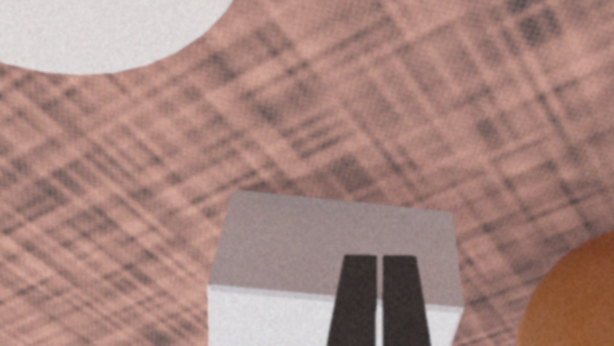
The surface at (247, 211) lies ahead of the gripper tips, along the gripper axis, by 2.4 centimeters.
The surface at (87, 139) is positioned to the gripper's left.
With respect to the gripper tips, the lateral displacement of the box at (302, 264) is 1.5 centimeters left.
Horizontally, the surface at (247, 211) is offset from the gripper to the left.
